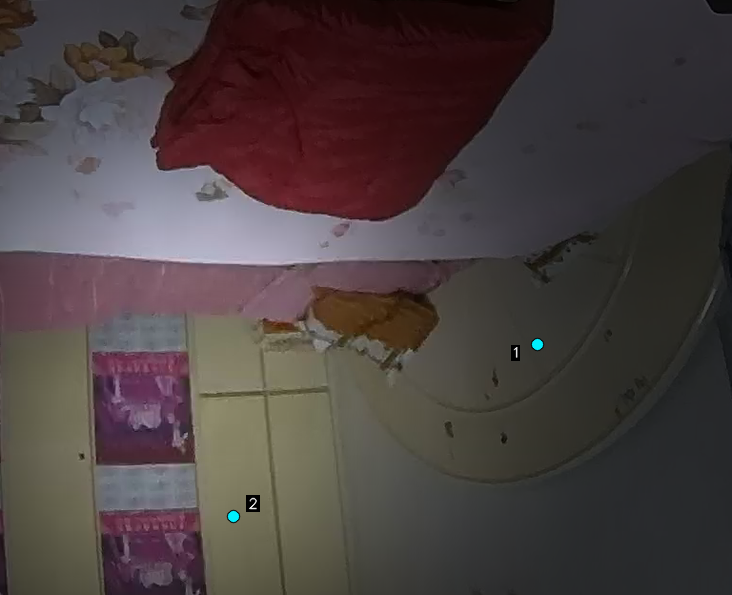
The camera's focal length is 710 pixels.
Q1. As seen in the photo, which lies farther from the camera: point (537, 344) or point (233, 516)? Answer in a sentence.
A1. Point (233, 516) is the farther one.

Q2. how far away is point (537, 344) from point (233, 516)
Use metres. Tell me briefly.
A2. 1.53 meters or so.

